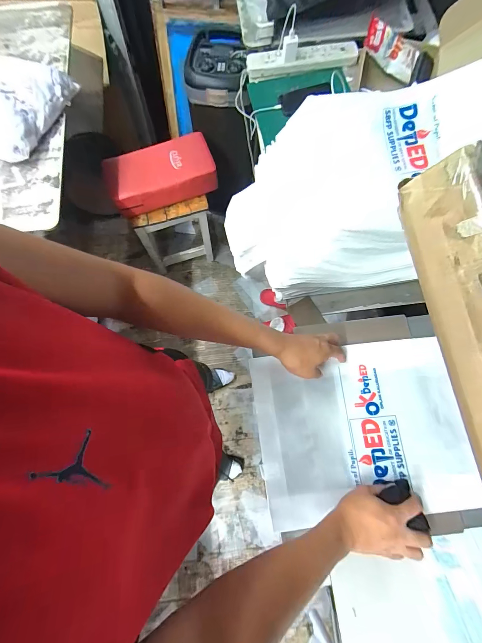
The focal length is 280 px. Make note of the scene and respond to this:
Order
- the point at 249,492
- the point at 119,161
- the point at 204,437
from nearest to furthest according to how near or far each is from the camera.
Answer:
the point at 204,437 → the point at 119,161 → the point at 249,492

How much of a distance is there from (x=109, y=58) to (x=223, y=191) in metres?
0.779

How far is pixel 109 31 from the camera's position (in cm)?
118.7

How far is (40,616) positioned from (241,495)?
1.300 metres

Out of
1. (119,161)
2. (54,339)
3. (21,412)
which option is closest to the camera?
(21,412)

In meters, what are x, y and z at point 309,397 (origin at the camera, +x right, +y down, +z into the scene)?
(0.129, 0.147, 0.522)

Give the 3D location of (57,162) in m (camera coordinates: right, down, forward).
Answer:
(-0.512, -0.437, 0.795)

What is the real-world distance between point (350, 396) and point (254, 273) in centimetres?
38.5

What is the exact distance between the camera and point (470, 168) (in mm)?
184

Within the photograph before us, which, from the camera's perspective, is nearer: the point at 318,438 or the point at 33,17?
the point at 318,438

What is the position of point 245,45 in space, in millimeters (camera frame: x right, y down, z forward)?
(15, -906, 972)

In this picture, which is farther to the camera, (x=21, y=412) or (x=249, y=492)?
(x=249, y=492)

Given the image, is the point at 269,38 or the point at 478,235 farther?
the point at 269,38

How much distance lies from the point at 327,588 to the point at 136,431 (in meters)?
1.447

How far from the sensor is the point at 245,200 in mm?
668

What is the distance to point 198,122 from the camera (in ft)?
3.673

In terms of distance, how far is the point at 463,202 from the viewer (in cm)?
18.4

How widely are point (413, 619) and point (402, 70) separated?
4.372 feet

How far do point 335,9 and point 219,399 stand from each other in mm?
1461

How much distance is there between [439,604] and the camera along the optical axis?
51.9 centimetres

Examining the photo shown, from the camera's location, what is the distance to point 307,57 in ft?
2.911

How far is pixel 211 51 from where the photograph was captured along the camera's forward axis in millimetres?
1024

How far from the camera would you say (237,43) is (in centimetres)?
101.7
